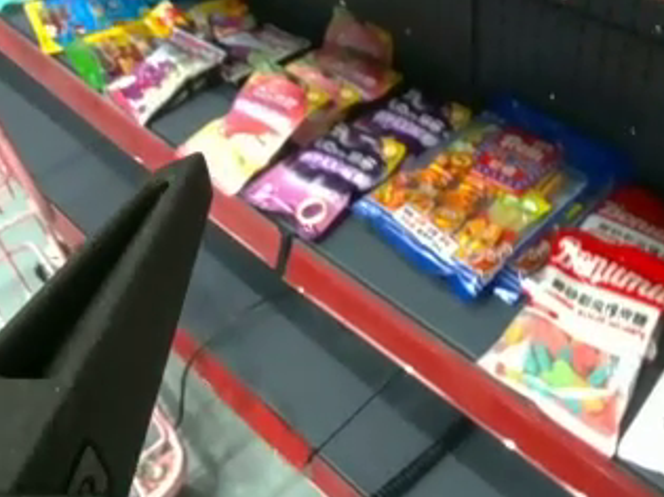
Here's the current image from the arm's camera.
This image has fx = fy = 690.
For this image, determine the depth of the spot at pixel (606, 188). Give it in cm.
Approx. 66.2 cm.
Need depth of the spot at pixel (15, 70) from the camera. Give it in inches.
Approx. 64.7 in.
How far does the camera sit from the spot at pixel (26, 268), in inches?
Approx. 55.4 in.
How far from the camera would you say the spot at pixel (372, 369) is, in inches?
Approx. 40.2 in.
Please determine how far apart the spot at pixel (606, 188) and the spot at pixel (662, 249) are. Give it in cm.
Approx. 9.1 cm.
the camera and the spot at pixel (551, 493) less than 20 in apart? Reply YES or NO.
NO.
